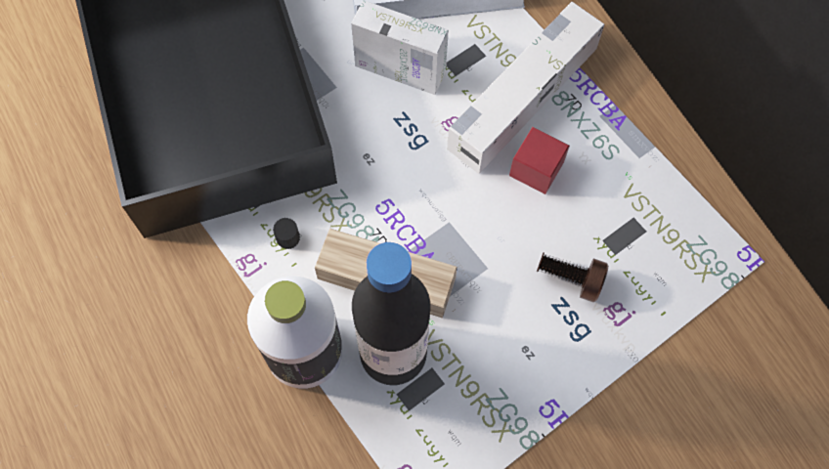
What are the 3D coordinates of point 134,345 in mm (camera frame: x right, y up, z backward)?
(-250, -99, -841)

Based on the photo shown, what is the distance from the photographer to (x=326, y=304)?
2.427ft

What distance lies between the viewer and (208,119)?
3.022 ft

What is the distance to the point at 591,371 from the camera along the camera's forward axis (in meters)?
0.834

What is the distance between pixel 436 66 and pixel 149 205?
29.3cm

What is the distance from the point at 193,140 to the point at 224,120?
36 mm

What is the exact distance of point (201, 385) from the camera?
0.828m

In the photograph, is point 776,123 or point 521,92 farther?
point 776,123

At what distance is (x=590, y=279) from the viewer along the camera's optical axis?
827 mm

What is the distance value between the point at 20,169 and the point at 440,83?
41.6 centimetres

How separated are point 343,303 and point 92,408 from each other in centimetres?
23.6

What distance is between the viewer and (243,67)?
0.943m

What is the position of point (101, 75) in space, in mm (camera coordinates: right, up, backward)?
(-292, 148, -878)

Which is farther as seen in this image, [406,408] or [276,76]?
[276,76]

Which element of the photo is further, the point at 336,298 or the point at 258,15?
the point at 258,15

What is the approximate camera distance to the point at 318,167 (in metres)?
0.858

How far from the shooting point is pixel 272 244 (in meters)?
0.876
